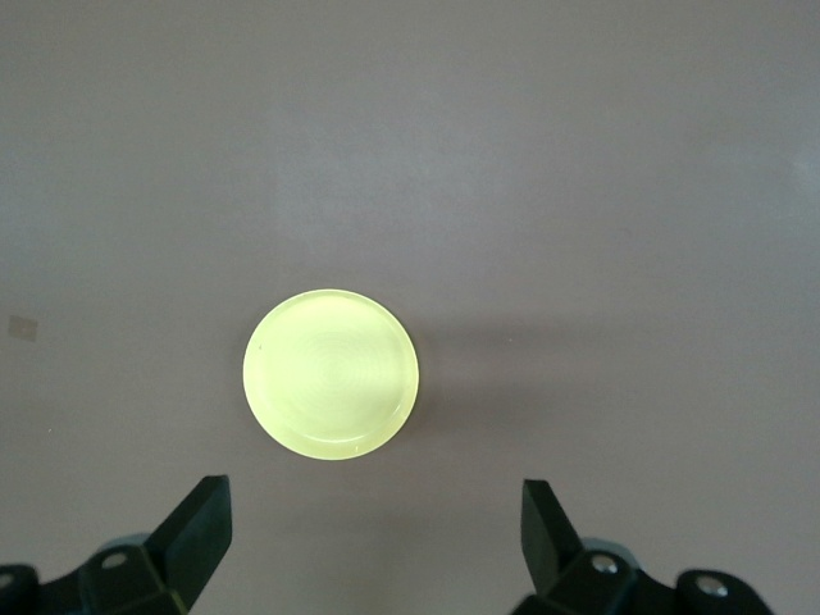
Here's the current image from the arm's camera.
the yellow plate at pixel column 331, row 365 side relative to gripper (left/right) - Left.
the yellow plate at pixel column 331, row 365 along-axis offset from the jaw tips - 371 millimetres.
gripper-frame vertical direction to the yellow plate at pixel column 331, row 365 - Down.
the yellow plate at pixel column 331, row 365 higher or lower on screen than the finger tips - Higher.
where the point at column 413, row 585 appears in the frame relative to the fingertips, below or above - Below.
